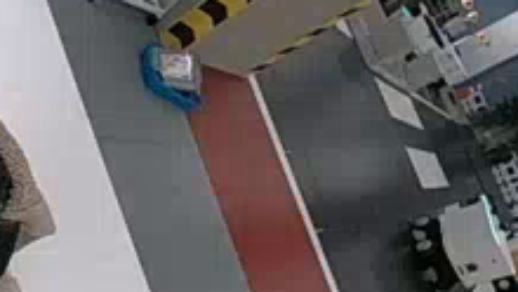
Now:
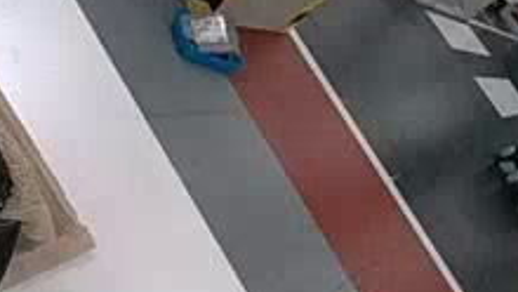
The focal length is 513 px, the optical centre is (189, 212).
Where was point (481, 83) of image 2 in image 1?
[410, 153]
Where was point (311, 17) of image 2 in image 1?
[272, 68]
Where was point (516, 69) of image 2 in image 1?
[443, 145]
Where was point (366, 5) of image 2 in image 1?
[322, 63]
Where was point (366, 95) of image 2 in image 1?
[307, 149]
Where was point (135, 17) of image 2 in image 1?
[109, 40]
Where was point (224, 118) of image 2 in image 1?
[175, 152]
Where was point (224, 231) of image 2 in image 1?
[156, 260]
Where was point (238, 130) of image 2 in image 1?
[186, 165]
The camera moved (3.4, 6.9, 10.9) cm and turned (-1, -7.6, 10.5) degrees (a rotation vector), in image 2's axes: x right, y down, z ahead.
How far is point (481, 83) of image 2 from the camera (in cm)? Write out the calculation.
Same point in image 1: (410, 153)
Lens distortion: small
Without the rotation = (410, 153) rotated by (1, 7.6, -10.5) degrees = (480, 91)
Disparity in y = 91 − 83 = 8 px, too small to triangulate
Estimated depth ≈ 573.8 cm
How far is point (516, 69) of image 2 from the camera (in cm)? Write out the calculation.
Same point in image 1: (443, 145)
Lens distortion: small
Without the rotation = (443, 145) rotated by (1, 7.6, -10.5) degrees = (516, 75)
Disparity in y = 75 − 69 = 6 px, too small to triangulate
Estimated depth ≈ 797.4 cm
